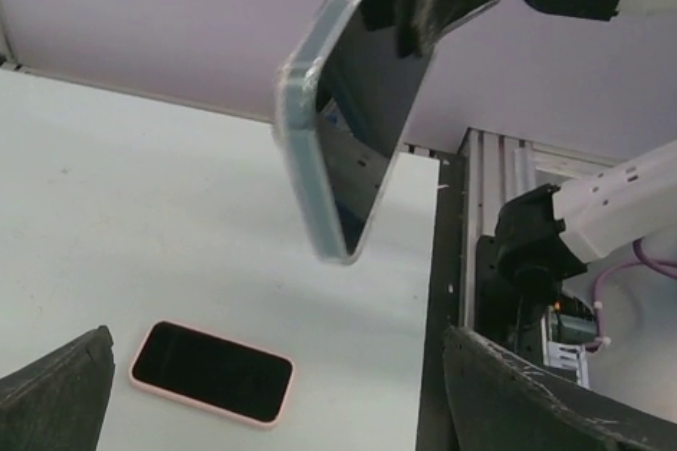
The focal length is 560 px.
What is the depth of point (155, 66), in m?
0.824
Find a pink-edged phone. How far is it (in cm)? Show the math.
Pixel: (193, 366)
Edge pixels: (140, 349), (285, 396)
Size in the image = √((285 - 140)² + (396 - 349)²) = 152 px
Actual size ≈ 14.8 cm
Depth = focal length · actual size / size in the image = 560 · 14.8 / 152 = 54.5 cm
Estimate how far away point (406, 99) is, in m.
0.222
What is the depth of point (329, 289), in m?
0.622
